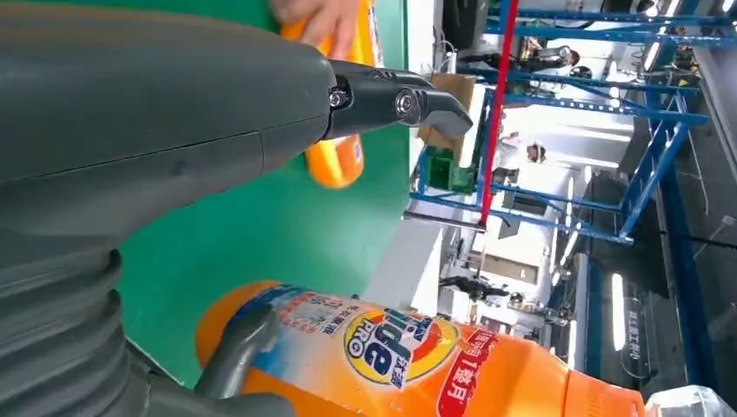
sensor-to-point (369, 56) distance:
0.55 m
